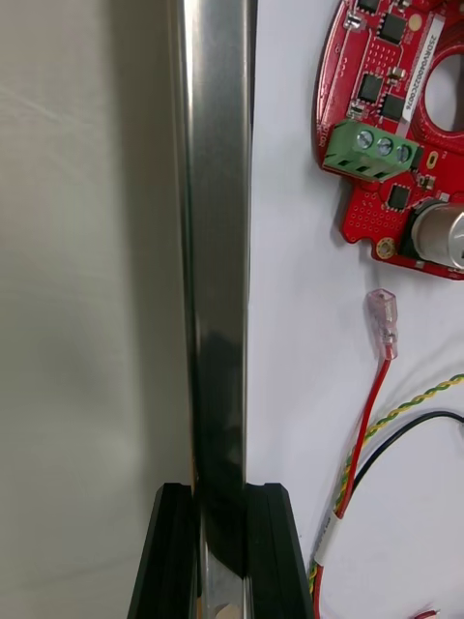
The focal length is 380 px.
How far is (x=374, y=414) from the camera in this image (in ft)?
0.536

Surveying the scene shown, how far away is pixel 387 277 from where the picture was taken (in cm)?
14.3

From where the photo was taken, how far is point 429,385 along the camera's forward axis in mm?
168

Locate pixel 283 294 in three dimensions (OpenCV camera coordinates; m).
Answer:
(0.021, -0.005, 0.132)

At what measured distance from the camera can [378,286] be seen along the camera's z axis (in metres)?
0.143

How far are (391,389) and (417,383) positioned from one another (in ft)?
0.045

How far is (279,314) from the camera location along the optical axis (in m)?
0.134

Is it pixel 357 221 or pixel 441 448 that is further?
pixel 441 448

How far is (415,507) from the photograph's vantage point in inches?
7.57

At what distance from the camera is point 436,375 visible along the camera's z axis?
0.167 metres

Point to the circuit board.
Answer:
(388, 117)

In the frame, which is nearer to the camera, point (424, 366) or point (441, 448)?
point (424, 366)

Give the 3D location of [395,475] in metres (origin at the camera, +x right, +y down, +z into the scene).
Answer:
(0.082, 0.079, 0.180)

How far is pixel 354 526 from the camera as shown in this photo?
182 millimetres

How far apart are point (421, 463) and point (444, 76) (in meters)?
0.164

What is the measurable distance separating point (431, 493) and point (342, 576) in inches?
2.44

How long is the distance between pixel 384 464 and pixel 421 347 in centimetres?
5.9
